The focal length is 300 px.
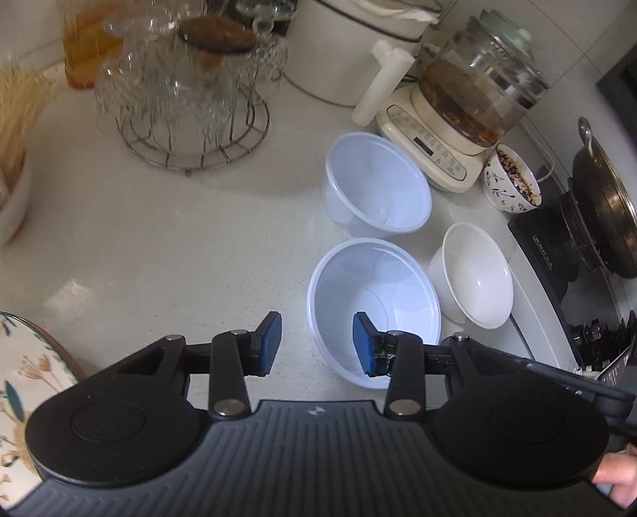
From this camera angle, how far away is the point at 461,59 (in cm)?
29.2

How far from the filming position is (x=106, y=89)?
0.549ft

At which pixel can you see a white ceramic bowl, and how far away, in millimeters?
(473, 274), 327 millimeters

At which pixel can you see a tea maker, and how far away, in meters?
[466, 107], 0.327 meters

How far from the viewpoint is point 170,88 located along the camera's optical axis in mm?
179

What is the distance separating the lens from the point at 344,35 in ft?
0.90

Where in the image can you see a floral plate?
(28, 381)

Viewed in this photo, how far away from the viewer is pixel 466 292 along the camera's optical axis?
320mm

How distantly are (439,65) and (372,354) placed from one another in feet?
1.28

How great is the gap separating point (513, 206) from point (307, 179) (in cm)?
32.3

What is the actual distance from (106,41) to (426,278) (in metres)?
0.44

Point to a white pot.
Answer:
[342,47]

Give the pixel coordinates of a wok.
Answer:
(600, 207)

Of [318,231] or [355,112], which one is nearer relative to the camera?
[318,231]

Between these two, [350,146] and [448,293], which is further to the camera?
[350,146]

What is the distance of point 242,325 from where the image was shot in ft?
0.72

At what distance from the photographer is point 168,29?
0.15m

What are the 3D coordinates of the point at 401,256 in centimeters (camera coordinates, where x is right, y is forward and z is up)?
(7.1, 24.8, -0.6)

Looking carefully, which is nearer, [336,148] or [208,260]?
[208,260]

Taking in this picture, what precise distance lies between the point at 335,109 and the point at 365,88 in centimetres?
5.1

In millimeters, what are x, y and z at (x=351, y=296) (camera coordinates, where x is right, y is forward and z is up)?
(30, 264, -42)

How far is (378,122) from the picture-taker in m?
0.35
